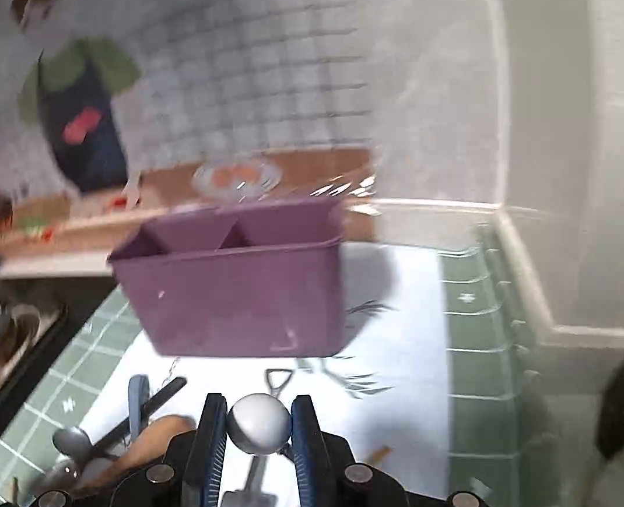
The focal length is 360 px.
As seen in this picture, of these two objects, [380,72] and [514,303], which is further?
[380,72]

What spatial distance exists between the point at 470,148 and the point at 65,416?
487mm

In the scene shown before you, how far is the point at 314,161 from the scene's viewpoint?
403 millimetres

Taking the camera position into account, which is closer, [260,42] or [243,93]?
[260,42]

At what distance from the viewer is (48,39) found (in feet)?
1.137

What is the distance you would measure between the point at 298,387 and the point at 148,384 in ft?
0.450

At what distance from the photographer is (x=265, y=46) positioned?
1.109 ft

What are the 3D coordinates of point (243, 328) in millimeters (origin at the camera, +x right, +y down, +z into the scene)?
(-54, 59, 276)

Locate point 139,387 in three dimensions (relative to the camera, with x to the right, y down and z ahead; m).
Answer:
(-0.150, 0.115, 0.271)

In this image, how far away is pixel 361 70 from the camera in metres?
0.336

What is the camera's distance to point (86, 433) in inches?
9.15

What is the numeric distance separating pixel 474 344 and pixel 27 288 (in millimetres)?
645

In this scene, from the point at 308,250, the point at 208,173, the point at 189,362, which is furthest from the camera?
the point at 208,173

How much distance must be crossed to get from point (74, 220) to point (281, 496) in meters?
0.566

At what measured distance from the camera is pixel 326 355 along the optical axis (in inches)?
11.25

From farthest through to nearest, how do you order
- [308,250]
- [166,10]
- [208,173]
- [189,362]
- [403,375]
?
[208,173] > [166,10] > [189,362] > [403,375] > [308,250]

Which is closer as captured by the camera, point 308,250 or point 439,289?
point 308,250

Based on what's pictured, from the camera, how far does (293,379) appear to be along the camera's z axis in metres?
0.272

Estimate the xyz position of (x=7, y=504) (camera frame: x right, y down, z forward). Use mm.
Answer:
(-147, 118, 94)

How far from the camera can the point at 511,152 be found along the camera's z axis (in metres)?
0.323

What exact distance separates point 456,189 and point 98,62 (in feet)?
1.536

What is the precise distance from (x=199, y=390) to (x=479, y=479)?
22.7 centimetres

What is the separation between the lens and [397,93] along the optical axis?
0.341 meters
